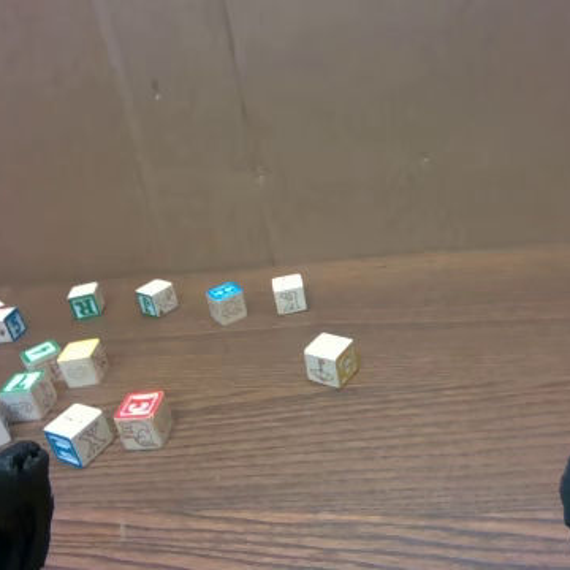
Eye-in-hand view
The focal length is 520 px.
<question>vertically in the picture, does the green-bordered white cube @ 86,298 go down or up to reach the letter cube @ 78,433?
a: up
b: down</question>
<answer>b</answer>
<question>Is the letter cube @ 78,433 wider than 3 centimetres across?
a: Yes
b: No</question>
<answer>a</answer>
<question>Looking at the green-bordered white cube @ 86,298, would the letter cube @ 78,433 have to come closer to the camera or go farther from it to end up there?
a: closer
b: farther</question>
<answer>b</answer>
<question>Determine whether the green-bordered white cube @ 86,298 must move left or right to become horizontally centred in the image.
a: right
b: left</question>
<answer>a</answer>
